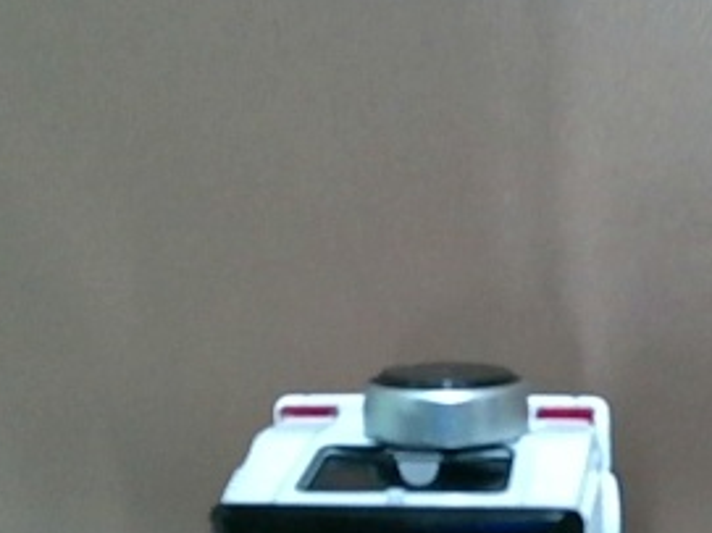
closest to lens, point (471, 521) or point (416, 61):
point (471, 521)
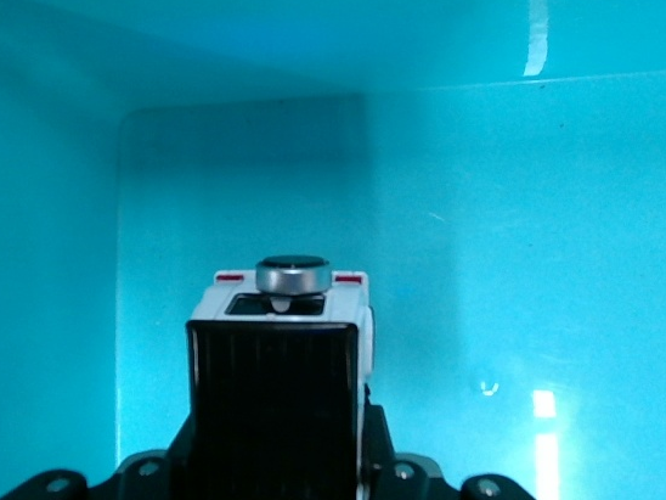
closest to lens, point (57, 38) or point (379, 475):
point (379, 475)
